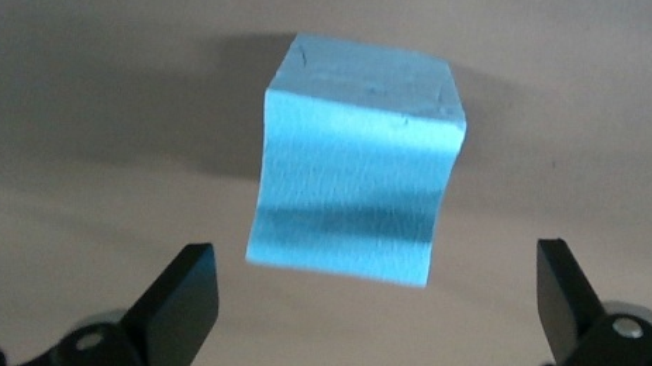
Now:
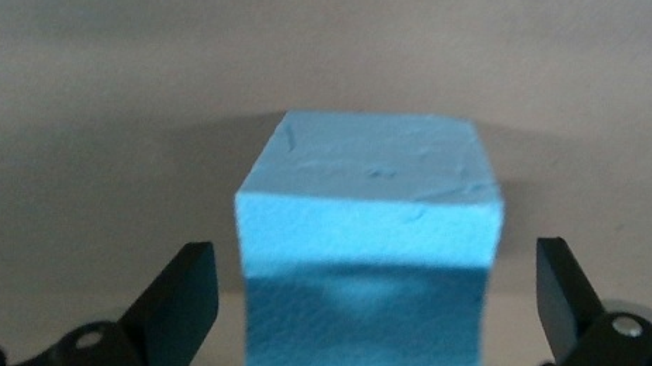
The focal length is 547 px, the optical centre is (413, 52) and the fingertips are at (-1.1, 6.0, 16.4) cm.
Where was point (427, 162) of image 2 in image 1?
[412, 87]
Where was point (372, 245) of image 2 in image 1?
[365, 142]
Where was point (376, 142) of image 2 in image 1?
[372, 67]
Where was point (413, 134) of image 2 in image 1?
[401, 64]
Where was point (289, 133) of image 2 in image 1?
[302, 51]
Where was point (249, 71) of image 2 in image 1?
out of view
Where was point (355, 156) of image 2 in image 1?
[356, 75]
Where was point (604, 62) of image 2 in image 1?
[564, 29]
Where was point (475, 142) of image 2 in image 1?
[449, 78]
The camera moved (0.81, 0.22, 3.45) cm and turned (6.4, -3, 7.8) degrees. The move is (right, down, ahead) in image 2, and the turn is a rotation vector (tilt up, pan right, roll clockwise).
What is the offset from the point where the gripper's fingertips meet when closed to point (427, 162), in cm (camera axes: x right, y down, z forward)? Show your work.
In image 1: (412, 87)
Lens distortion: small
Without the rotation = (412, 87) rotated by (-6.4, 3, -7.8) degrees = (450, 147)
Disparity in x = 450 - 427 = 23 px
Pixels from centre = 450 - 413 = 37 px
Depth = (focal length * move right - pixels from centre * move ahead) / disparity = (547 * 0.81 - 37 * 3.45) / 23 = (443.07 - 127.65) / 23 = 315.42 / 23 = 13.7 cm
Right of the camera = (x - centre x) * depth / focal length = (427 - 413) * 13.7 / 547 = 0.4 cm
Down from the camera = (y - centre y) * depth / focal length = (162 - 52) * 13.7 / 547 = 2.8 cm
Offset = (right, down, depth) - fingertips = (0.4, 2.8, 13.7) - (-1.1, 6.0, 16.4) = (1.5, -3.2, -2.7) cm
Would the fingertips close on that exact spot? no
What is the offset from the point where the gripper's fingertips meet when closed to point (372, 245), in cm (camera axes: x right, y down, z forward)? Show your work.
In image 1: (365, 142)
Lens distortion: small
Without the rotation = (365, 142) rotated by (-6.4, 3, -7.8) degrees = (410, 210)
Disparity in x = 410 - 372 = 38 px
Pixels from centre = 410 - 413 = -3 px
Depth = (focal length * move right - pixels from centre * move ahead) / disparity = (547 * 0.81 - (-3) * 3.45) / 38 = (443.07 - (-10.35)) / 38 = 453.42 / 38 = 11.9 cm
Right of the camera = (x - centre x) * depth / focal length = (372 - 413) * 11.9 / 547 = -0.9 cm
Down from the camera = (y - centre y) * depth / focal length = (245 - 52) * 11.9 / 547 = 4.2 cm
Offset = (right, down, depth) - fingertips = (-0.9, 4.2, 11.9) - (-1.1, 6.0, 16.4) = (0.2, -1.8, -4.5) cm
Would the fingertips close on that exact spot? no
